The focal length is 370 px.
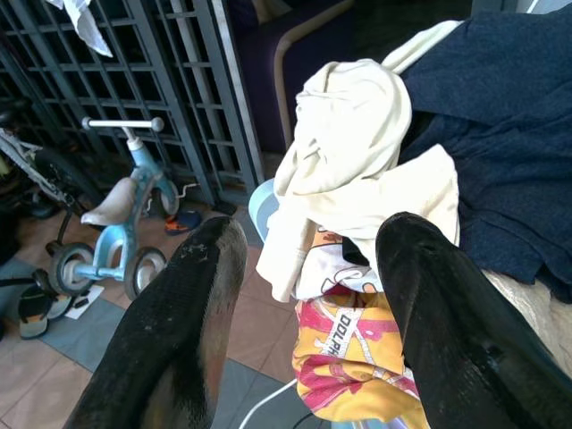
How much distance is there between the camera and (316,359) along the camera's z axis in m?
0.299

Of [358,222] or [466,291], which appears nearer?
[466,291]

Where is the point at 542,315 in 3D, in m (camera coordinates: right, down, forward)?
(0.137, 0.055, 0.199)

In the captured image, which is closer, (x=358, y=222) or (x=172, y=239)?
(x=358, y=222)

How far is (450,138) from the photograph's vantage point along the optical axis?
26.3 centimetres

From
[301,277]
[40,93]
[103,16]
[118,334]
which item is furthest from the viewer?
[40,93]

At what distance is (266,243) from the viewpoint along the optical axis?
32.4 cm

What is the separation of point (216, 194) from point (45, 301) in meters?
0.661

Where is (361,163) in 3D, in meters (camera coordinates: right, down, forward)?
(0.052, -0.037, 0.267)

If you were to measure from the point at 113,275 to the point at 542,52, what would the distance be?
3.877 feet

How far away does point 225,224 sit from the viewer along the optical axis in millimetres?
92

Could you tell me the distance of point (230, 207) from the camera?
1.387 m

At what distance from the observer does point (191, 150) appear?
1289 millimetres

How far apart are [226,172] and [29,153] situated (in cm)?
74.2

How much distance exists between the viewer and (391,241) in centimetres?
9.5

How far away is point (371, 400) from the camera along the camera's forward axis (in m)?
0.252

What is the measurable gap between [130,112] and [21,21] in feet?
1.402
